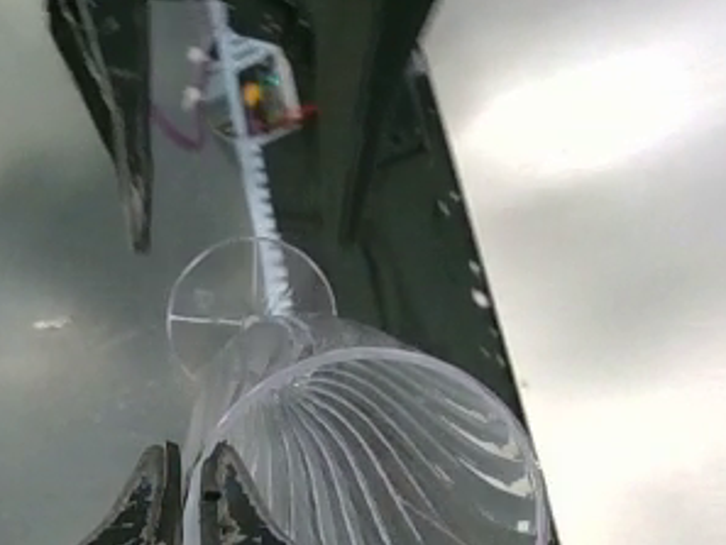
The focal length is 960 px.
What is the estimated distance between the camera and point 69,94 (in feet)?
2.305

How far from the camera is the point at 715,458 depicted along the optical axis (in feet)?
1.569

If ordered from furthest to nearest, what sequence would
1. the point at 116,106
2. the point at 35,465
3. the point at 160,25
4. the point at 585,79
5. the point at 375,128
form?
the point at 160,25 → the point at 35,465 → the point at 585,79 → the point at 375,128 → the point at 116,106

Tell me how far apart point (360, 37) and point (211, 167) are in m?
0.388

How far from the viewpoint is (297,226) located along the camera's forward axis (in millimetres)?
596

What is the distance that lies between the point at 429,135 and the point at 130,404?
252mm

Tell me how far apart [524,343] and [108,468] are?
275mm

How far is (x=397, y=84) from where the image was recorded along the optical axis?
0.262 m

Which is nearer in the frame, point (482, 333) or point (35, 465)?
point (482, 333)

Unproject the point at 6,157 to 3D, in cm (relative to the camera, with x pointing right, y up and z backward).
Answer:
(-27.5, 8.9, -71.4)

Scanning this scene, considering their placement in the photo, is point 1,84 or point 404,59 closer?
point 404,59

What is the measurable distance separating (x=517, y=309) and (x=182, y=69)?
0.956ft

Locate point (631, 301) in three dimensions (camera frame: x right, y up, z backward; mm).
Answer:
(135, -16, -512)

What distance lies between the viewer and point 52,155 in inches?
27.40

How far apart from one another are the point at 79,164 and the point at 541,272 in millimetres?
343

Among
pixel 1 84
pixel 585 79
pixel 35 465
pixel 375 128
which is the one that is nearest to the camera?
pixel 375 128

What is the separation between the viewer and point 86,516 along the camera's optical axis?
1.970 ft

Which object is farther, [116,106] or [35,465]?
[35,465]

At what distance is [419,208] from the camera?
56.8 cm

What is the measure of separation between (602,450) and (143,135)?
332 millimetres

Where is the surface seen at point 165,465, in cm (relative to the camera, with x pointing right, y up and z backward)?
(-2.7, -2.6, -12.6)

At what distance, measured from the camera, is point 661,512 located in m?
0.480

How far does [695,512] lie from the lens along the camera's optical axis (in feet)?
1.559
